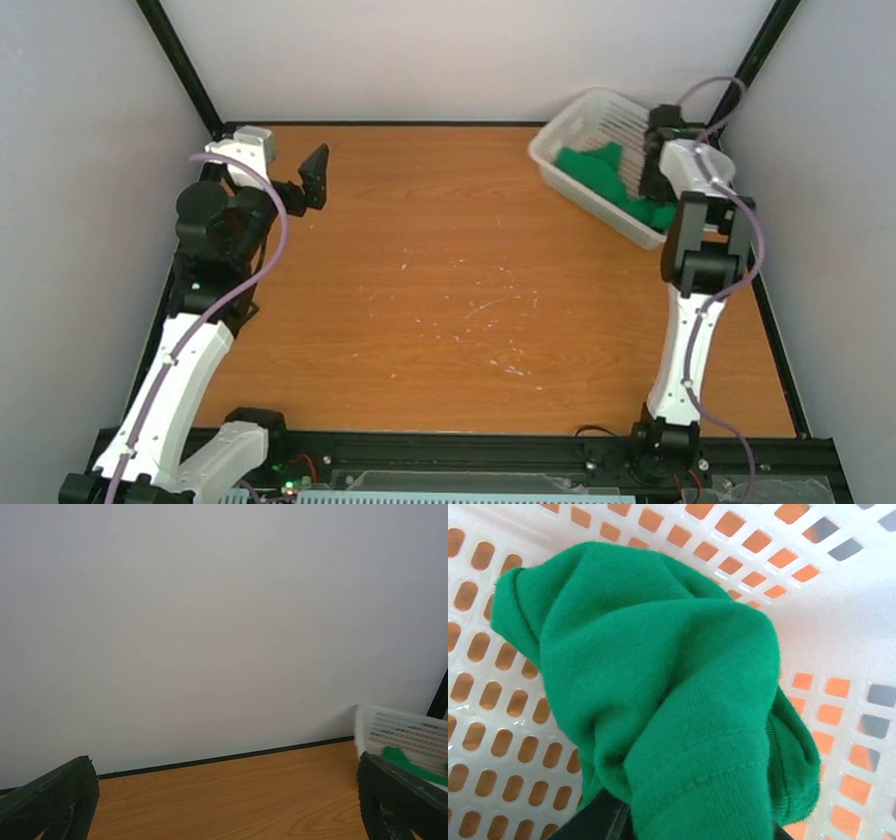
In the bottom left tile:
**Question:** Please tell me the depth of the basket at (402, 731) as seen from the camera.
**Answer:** Around 71.0 centimetres.

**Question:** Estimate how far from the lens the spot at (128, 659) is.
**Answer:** Around 49.7 centimetres.

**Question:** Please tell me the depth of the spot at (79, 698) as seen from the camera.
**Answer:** Around 50.2 centimetres.

